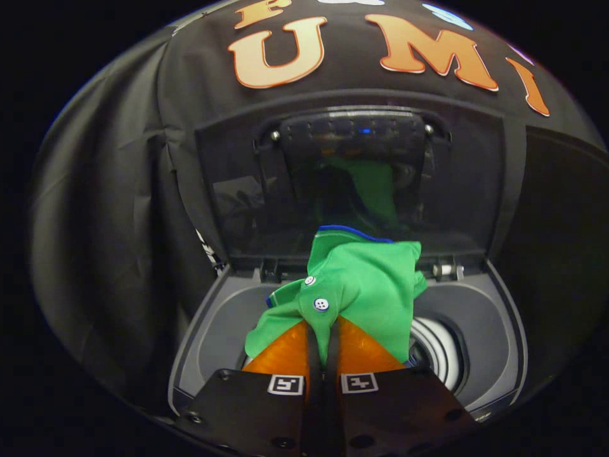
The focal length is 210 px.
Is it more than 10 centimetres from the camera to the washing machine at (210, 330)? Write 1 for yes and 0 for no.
1
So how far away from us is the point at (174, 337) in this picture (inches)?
Depth: 22.0 inches.
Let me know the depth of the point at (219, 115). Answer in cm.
About 56.2 centimetres from the camera.
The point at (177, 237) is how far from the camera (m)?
About 0.649 metres from the camera.
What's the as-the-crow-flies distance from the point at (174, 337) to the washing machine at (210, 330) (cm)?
My estimate is 63.4 centimetres.
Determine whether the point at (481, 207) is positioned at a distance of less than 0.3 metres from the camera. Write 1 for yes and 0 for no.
1
